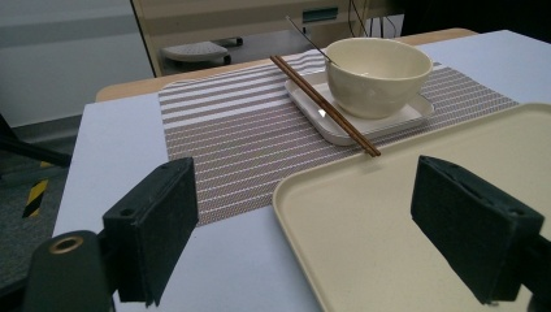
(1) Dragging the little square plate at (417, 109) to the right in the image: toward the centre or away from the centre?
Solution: away from the centre
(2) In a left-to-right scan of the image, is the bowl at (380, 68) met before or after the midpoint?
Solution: after
